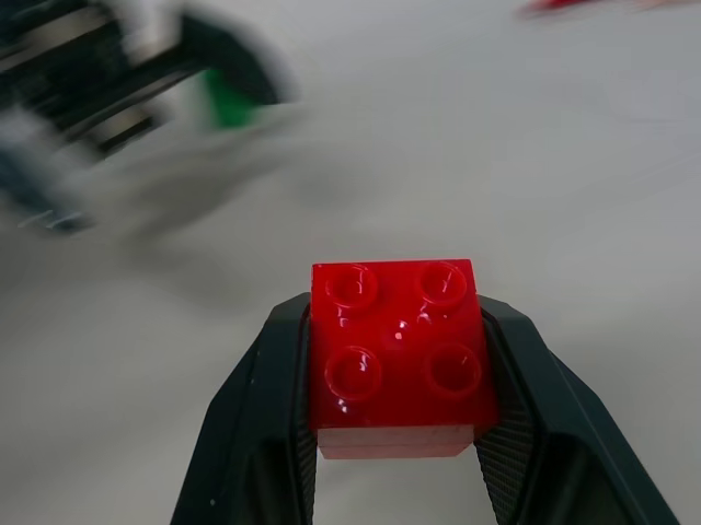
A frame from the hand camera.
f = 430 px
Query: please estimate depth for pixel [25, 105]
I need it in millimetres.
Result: 164 mm
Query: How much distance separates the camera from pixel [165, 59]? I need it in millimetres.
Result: 186 mm
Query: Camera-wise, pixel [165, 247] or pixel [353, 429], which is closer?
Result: pixel [353, 429]
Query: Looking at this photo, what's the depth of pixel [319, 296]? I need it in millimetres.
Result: 81 mm
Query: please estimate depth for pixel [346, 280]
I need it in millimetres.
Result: 81 mm
